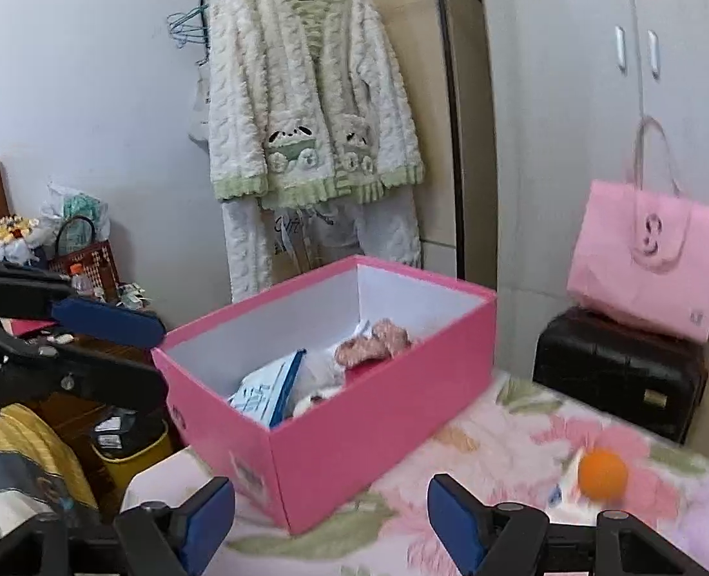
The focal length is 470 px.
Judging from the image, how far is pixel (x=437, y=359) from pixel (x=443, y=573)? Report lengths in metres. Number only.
0.181

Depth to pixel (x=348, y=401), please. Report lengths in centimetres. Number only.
33.7

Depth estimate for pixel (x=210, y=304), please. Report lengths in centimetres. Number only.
176.3

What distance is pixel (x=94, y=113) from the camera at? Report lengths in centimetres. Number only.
132.4

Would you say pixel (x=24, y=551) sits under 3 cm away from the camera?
No

